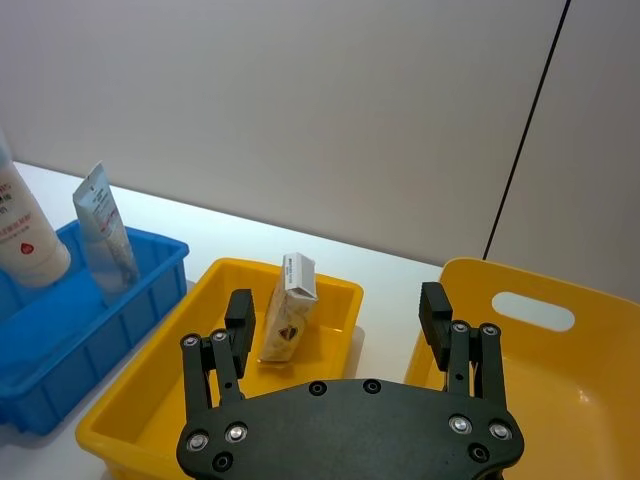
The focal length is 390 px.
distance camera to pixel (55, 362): 0.33 meters
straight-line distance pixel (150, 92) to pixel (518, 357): 0.63 meters
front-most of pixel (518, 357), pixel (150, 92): Pixel (518, 357)
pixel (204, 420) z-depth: 0.11 meters
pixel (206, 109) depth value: 0.59 meters
